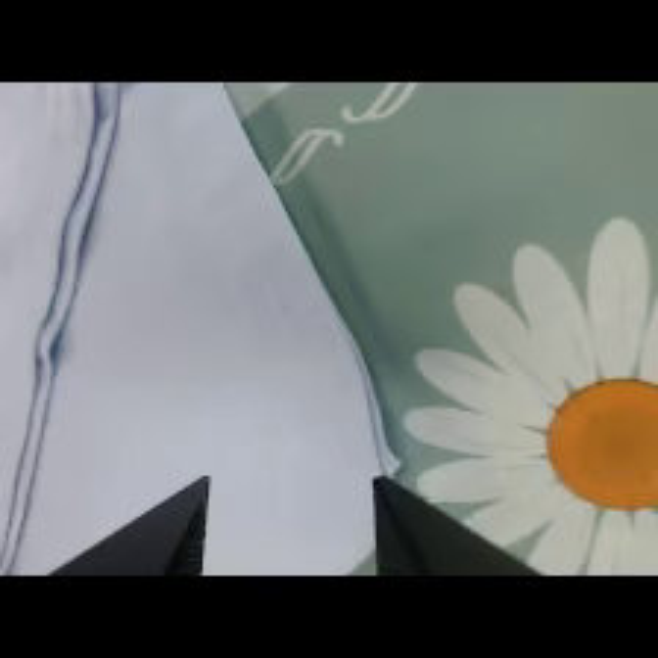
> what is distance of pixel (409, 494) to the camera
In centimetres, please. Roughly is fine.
18
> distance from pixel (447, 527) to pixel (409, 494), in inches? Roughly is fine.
1
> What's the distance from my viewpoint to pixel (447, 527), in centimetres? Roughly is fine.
16
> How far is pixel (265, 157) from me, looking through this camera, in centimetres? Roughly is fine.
21
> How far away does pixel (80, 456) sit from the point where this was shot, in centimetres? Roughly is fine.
29
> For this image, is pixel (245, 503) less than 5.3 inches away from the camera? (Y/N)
N.
